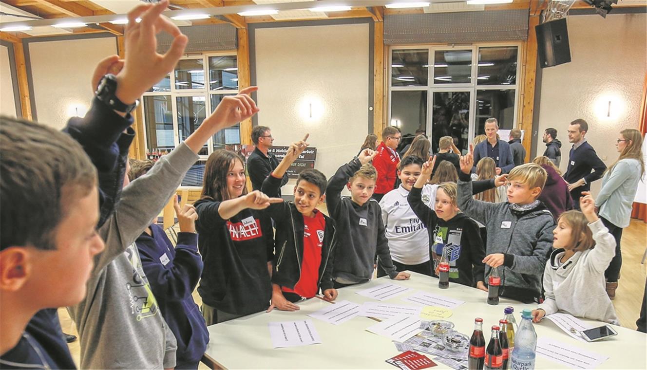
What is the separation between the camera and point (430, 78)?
7.36 m

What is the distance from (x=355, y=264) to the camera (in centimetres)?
233

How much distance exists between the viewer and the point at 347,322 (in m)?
1.74

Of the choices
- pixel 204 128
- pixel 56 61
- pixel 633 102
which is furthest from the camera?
pixel 56 61

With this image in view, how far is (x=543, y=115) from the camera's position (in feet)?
22.3

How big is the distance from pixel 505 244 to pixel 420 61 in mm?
5952

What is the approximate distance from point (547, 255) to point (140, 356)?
6.34ft

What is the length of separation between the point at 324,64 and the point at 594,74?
4681mm

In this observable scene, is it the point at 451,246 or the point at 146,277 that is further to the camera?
the point at 451,246

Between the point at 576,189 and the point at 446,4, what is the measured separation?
3573 millimetres

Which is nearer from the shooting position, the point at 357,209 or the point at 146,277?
the point at 146,277

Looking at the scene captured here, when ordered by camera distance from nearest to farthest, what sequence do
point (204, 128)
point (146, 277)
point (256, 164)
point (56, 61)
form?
1. point (204, 128)
2. point (146, 277)
3. point (256, 164)
4. point (56, 61)

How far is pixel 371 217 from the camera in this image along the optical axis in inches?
96.9

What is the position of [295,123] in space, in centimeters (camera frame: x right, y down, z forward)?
(-57, -124, 784)

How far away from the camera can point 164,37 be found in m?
7.43

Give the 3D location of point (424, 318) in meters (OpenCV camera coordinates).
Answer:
(0.46, 0.61, 1.78)

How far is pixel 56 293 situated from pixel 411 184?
2631 mm

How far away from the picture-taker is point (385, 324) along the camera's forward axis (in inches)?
67.3

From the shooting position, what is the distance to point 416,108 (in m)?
7.52

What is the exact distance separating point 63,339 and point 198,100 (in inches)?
328

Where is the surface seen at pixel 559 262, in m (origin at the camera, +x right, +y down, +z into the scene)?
(1.16, 0.38, 1.90)

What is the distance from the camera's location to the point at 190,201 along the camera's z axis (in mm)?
8195

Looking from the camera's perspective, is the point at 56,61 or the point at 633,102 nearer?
the point at 633,102
